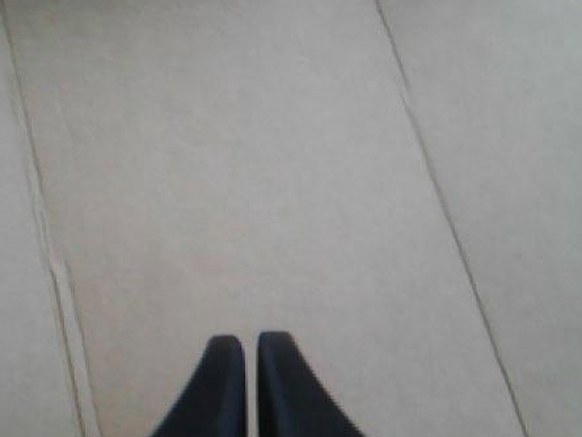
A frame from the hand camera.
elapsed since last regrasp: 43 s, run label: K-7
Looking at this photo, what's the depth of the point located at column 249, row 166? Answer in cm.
31.3 cm
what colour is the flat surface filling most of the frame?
It's a dull greyish beige.
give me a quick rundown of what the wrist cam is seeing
The view is mostly a plain, flat greyish-beige surface that looks like cardboard, with a long crease or seam running down each side. Two dark gripper fingers poke in at the bottom edge. Nothing is held between them that I can see.
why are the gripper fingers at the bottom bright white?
They aren't white, they're dark, close to black.
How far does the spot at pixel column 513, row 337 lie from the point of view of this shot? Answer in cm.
30.9 cm
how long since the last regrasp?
43 s
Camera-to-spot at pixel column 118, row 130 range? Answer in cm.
30.8 cm
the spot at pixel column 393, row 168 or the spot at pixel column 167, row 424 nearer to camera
the spot at pixel column 167, row 424
